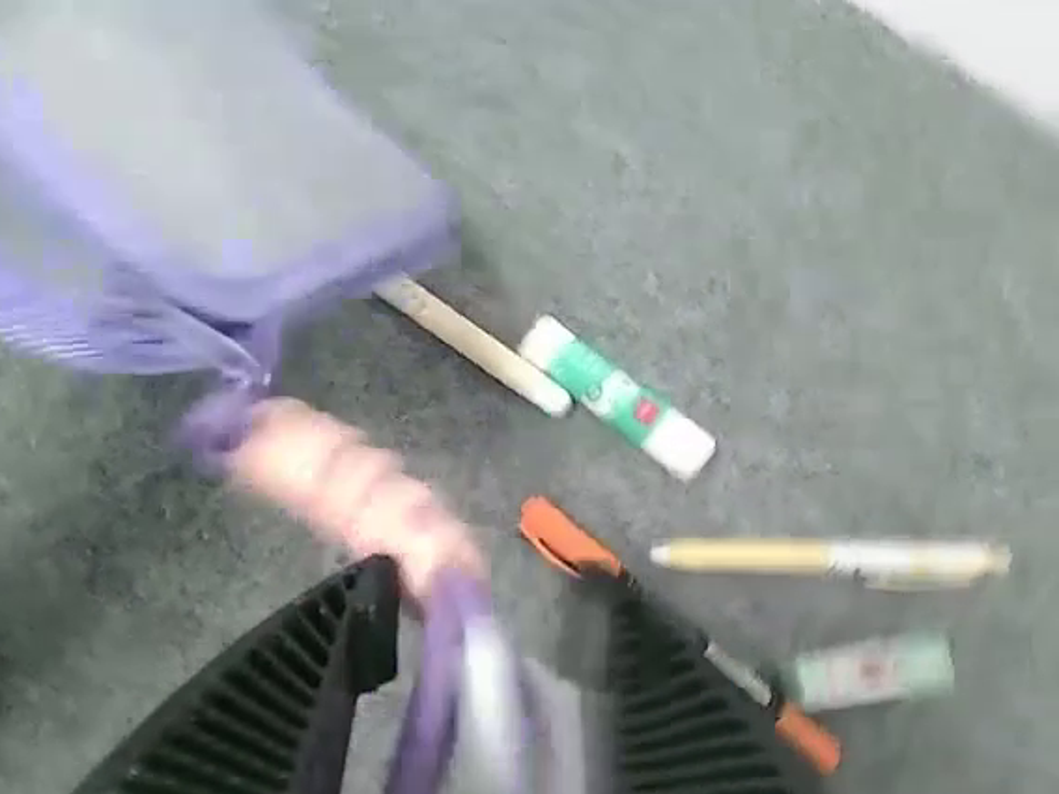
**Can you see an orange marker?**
Yes.

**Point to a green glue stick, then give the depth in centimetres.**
(617, 397), 32.8 centimetres

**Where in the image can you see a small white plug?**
This image doesn't seem to have a small white plug in it.

